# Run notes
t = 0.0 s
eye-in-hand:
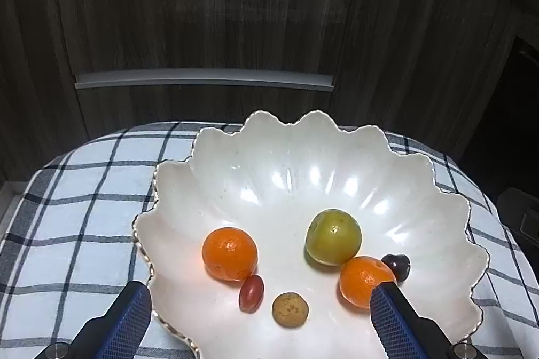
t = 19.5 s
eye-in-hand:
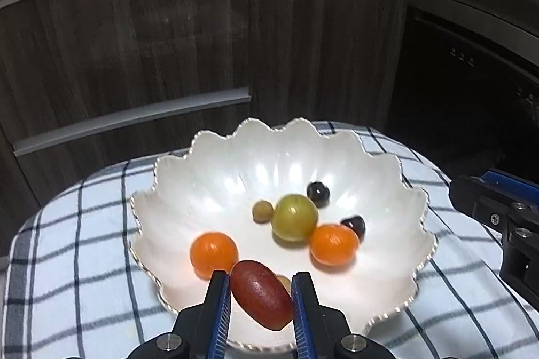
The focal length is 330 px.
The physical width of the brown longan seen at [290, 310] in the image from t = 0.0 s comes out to 2.8 cm.
